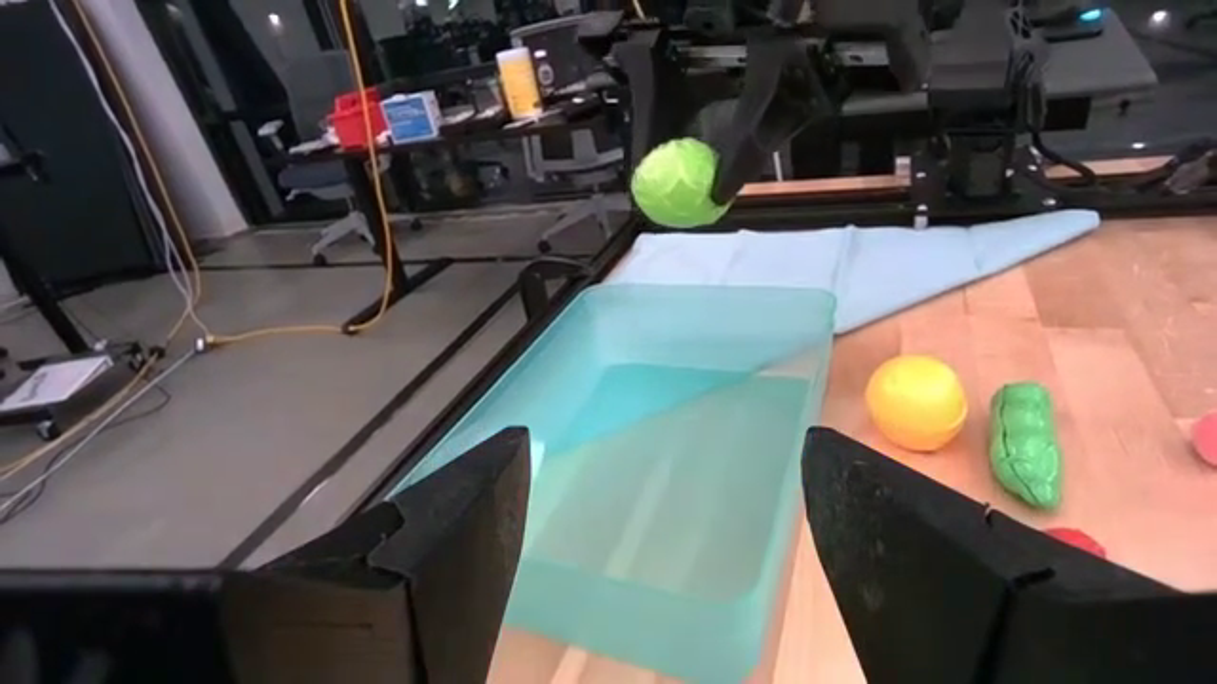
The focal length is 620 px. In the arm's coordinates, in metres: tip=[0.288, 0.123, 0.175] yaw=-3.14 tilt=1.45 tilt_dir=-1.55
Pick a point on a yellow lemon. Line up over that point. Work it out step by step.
Yellow lemon: pixel (915, 390)
Going straight down, the gripper lands: below the picture
Offset right in the picture ≈ 0.136 m
Offset up in the picture ≈ 0.206 m
Picture right, in the arm's axes = (cos(yaw), sin(yaw)) = (cos(-3.14), sin(-3.14)) = (-1.000, -0.002)
Picture up, in the arm's axes = (-sin(yaw), cos(yaw)) = (0.002, -1.000)
Move = offset right · picture right + offset up · picture up = 0.136 · (-1.000, -0.002) + 0.206 · (0.002, -1.000) = (-0.136, -0.206) m
Goal = tip + move = (0.288, 0.123) + (-0.136, -0.206) = (0.152, -0.083) m
Length of the move = √((-0.136)² + (-0.206)²) = 0.247 m
Lined up before the move (within 0.02 m)? 0.247 ≥ 0.02, so no
